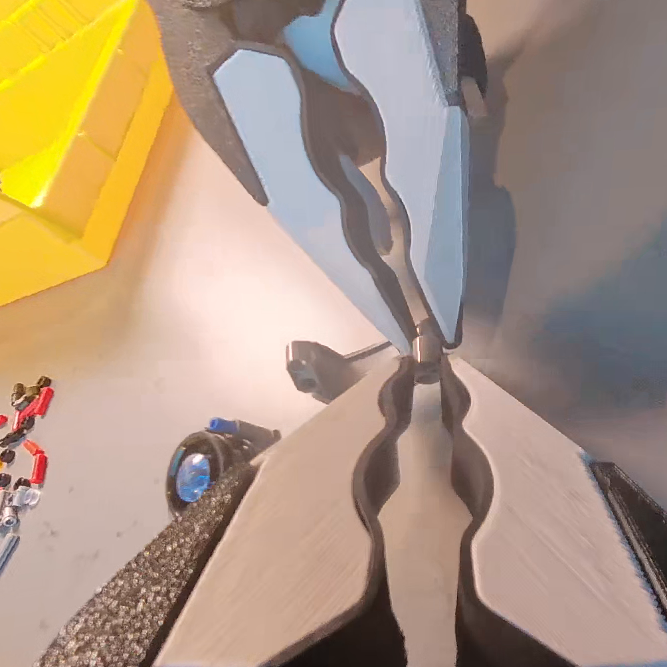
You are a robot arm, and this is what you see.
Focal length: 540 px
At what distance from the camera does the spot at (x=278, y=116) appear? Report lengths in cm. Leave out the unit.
17.4
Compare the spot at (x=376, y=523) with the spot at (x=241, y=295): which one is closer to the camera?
spot at (x=376, y=523)
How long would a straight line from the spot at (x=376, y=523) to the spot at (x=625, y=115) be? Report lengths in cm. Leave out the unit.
18.7
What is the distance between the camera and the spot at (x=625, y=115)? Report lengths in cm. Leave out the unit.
19.9
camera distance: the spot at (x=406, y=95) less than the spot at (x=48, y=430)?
yes
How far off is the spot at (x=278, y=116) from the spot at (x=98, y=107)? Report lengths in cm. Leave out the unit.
25.2
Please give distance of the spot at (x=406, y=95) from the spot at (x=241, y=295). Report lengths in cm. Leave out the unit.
14.9
